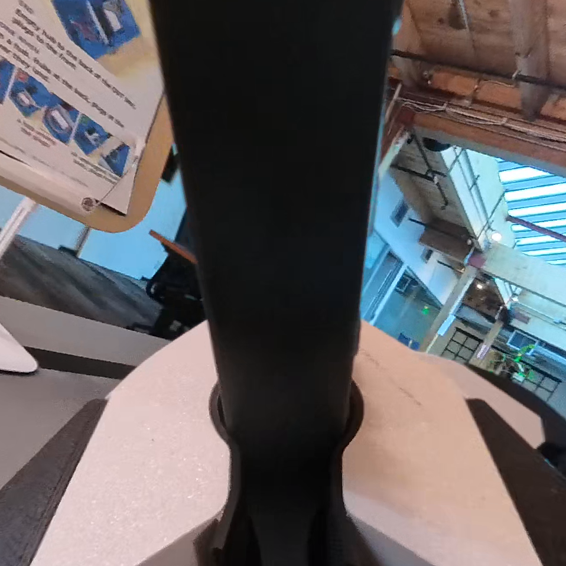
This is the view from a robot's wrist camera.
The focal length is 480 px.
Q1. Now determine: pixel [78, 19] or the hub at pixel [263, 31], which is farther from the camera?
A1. pixel [78, 19]

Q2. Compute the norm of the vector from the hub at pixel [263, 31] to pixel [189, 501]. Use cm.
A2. 6.2 centimeters

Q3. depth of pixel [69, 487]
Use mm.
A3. 72 millimeters

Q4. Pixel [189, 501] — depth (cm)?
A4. 6.9 centimeters

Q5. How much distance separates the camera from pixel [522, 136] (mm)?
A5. 4517 millimeters

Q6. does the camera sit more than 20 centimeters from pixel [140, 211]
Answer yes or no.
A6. yes

